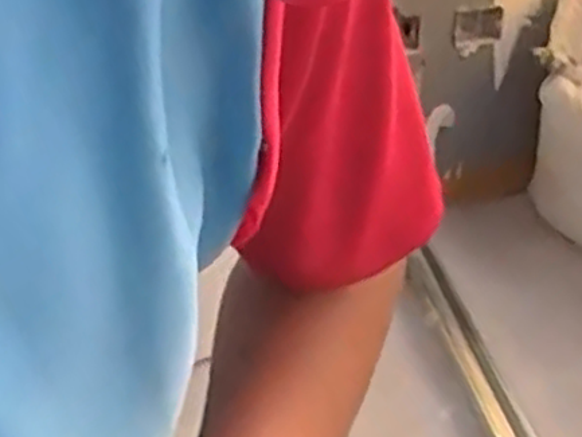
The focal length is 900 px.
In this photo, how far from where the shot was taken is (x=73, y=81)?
199mm

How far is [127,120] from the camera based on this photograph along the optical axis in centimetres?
20.8

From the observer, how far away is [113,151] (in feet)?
0.687

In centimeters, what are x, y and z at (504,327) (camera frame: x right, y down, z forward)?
(30.0, 15.3, 123.8)

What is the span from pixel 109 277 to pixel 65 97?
47mm

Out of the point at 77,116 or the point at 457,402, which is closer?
the point at 77,116

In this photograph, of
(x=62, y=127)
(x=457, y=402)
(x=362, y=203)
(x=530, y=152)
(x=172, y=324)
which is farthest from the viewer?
(x=530, y=152)

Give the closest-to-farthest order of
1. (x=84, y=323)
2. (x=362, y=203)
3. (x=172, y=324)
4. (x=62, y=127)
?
(x=62, y=127) < (x=84, y=323) < (x=172, y=324) < (x=362, y=203)

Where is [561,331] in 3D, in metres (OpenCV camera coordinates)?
(0.376, 0.157, 1.219)

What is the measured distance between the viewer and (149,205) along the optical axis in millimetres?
220

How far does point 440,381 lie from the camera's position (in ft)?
3.456

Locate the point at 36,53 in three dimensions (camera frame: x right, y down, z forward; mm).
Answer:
(-52, -34, 193)

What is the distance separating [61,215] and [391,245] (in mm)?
168

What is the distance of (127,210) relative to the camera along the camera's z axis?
8.58 inches

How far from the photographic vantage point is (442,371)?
106.6cm

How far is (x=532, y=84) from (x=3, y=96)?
1204mm

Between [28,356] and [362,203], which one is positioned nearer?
[28,356]

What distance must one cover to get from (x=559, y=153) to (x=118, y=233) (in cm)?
117.2

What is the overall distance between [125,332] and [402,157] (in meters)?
0.133

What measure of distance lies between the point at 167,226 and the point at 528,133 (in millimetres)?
1171

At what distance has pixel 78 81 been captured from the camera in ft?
0.655

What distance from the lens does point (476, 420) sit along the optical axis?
3.242 ft

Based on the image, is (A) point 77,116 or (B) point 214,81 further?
(B) point 214,81
